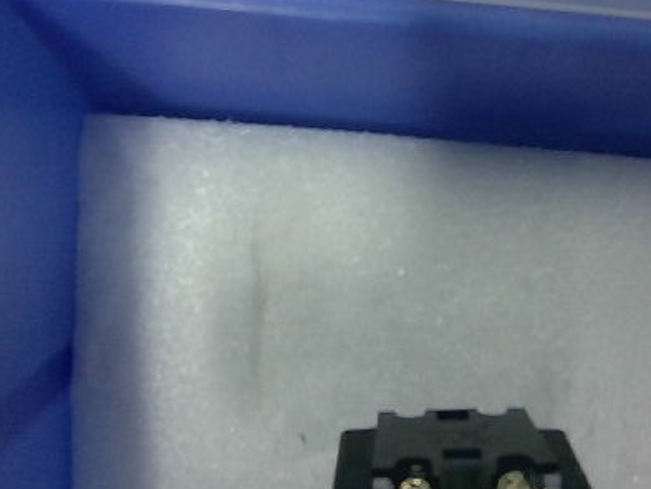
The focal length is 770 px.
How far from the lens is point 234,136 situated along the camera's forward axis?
171mm

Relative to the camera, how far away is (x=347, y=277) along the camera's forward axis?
0.573 feet

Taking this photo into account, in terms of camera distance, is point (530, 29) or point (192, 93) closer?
point (530, 29)

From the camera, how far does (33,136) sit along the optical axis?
149 millimetres

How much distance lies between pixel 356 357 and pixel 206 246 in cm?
4.2

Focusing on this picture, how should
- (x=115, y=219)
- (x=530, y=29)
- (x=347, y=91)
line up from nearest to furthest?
(x=530, y=29) < (x=347, y=91) < (x=115, y=219)

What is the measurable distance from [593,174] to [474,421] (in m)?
0.066

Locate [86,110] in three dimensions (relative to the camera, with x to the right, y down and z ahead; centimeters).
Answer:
(-5.1, -2.9, 17.0)

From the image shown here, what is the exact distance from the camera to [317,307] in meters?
0.176

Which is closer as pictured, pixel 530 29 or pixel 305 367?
pixel 530 29

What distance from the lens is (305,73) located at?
0.148 meters

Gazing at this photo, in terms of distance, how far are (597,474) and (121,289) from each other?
0.388 feet

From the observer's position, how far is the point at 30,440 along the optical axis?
161 mm

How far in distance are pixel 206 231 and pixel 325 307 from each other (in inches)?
1.25

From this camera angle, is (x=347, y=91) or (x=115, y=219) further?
(x=115, y=219)

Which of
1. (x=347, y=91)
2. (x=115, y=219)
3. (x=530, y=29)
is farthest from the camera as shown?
(x=115, y=219)

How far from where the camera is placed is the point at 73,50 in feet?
0.482

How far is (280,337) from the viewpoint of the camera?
17.7 centimetres

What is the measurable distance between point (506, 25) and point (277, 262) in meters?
0.076

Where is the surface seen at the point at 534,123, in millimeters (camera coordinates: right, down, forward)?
(45, -26, 160)

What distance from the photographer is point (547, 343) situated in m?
0.176

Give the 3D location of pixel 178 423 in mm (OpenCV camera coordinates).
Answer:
(-33, 40, 180)

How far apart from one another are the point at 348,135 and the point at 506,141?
0.116ft
